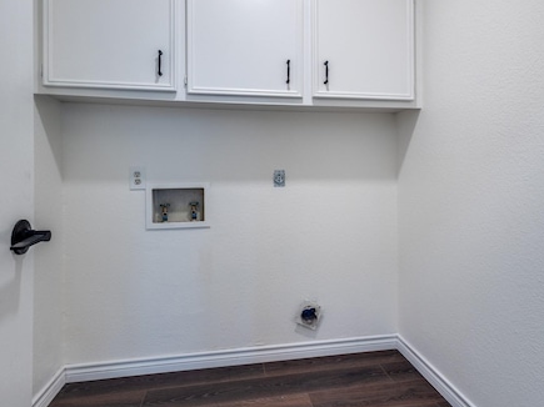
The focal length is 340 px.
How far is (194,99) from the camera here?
1.69 m

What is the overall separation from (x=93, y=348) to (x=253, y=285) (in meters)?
0.90

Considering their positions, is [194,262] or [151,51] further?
[194,262]

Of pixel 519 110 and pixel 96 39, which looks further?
pixel 96 39

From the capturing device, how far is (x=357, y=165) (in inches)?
81.0

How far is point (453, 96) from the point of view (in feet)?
4.92

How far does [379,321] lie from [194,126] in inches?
64.5

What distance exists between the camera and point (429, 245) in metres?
1.75

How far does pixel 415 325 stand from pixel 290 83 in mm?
1534

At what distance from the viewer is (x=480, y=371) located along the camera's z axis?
1.41m

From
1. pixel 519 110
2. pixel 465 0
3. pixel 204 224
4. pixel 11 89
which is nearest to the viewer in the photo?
pixel 11 89

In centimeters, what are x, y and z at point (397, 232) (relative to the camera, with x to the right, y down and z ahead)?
(80, 18, 211)

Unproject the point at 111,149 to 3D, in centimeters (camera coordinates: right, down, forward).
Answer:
(-85, -30, 193)

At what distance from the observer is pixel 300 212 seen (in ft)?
6.75

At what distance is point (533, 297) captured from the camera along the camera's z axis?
1.12m

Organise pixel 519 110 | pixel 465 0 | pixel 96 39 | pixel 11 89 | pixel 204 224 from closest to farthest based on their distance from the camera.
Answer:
pixel 11 89, pixel 519 110, pixel 465 0, pixel 96 39, pixel 204 224

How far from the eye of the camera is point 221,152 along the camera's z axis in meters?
1.99

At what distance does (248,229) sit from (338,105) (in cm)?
87

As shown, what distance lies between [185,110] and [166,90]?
10.6 inches

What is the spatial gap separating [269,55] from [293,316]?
58.8 inches

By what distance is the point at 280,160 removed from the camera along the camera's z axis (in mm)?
2021

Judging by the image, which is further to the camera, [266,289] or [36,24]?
[266,289]

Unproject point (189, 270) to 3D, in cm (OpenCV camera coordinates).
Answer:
(-45, 37, 203)
